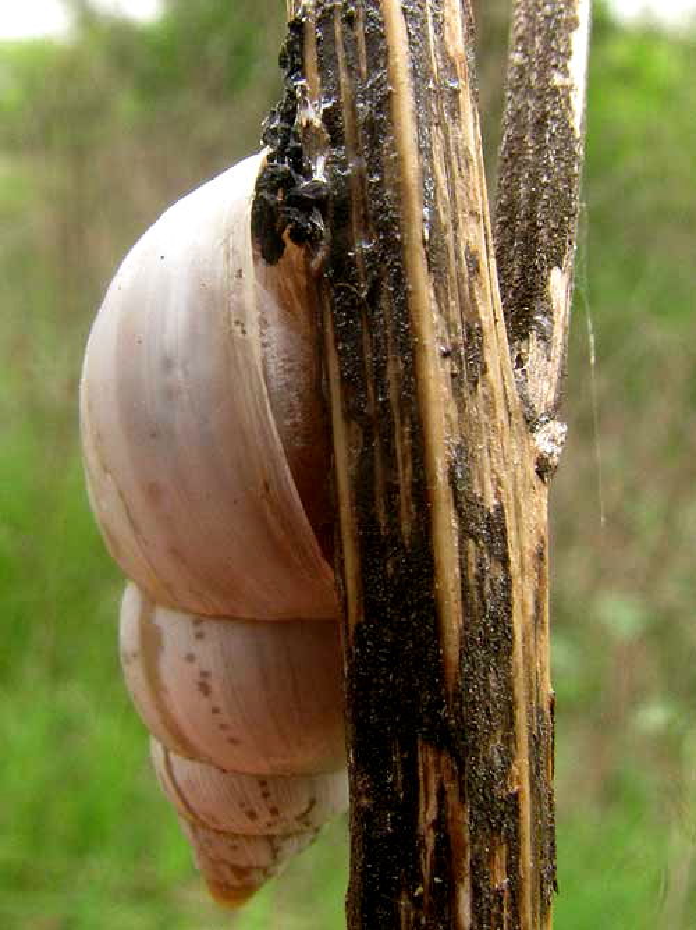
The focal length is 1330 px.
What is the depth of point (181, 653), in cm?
5.5
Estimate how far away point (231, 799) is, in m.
0.06
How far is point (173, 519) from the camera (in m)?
0.05
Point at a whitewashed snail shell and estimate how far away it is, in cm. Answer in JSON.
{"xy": [220, 528], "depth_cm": 5.0}
